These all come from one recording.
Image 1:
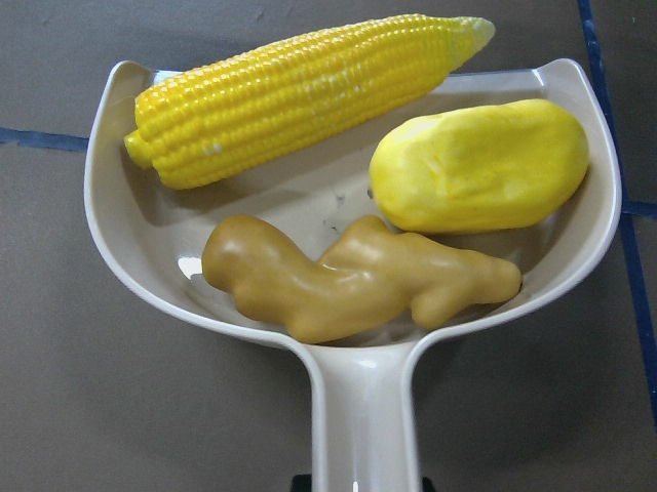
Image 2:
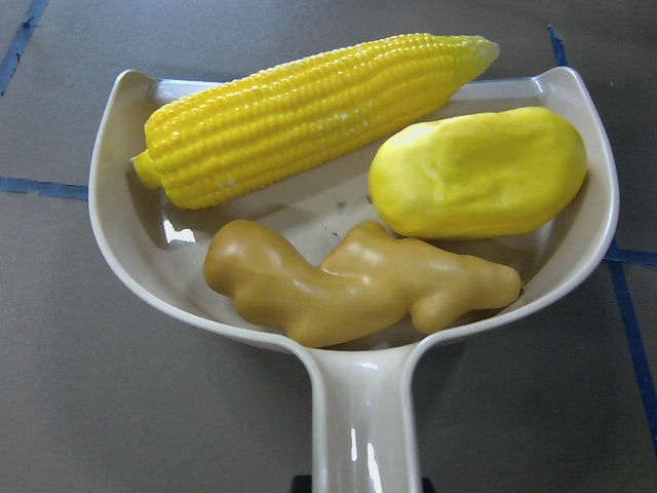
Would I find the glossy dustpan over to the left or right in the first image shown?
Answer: left
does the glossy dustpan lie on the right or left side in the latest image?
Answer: left
